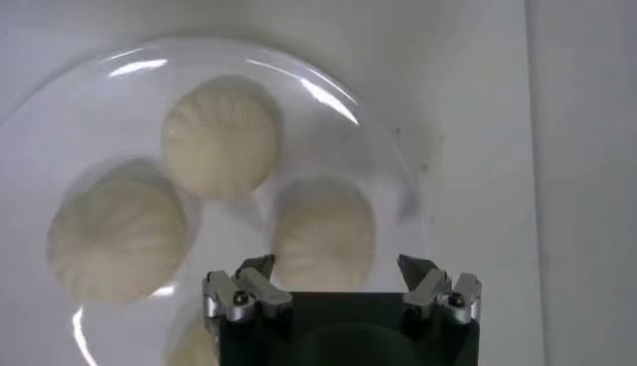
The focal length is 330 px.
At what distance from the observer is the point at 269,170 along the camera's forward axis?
24.5 centimetres

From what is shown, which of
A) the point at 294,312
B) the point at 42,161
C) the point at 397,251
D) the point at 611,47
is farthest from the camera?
the point at 611,47

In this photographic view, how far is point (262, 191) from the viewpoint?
0.806 feet

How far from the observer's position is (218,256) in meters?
0.24

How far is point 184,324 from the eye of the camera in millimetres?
234

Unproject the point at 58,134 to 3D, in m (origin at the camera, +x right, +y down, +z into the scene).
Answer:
(-0.172, -0.032, 0.210)

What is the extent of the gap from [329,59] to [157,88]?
0.426 ft

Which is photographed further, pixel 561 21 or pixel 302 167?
pixel 561 21

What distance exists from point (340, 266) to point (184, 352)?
128 mm

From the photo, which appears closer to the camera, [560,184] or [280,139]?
[280,139]

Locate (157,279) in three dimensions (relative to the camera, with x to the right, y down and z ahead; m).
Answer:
(-0.116, 0.067, 0.229)

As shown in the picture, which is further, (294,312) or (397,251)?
(397,251)

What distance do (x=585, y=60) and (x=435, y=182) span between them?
203mm

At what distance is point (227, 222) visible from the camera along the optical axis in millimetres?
241

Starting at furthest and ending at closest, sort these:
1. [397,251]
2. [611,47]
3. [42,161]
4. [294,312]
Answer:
[611,47] → [397,251] → [42,161] → [294,312]

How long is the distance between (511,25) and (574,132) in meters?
0.12

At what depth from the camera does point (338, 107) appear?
257 mm

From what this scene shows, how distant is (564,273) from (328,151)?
25.2 centimetres

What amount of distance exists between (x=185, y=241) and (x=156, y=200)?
1.39 inches

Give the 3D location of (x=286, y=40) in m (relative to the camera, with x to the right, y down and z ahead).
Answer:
(-0.028, -0.113, 0.254)

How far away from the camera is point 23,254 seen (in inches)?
8.26

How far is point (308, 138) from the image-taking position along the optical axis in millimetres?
251

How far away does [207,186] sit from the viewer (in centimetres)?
23.7
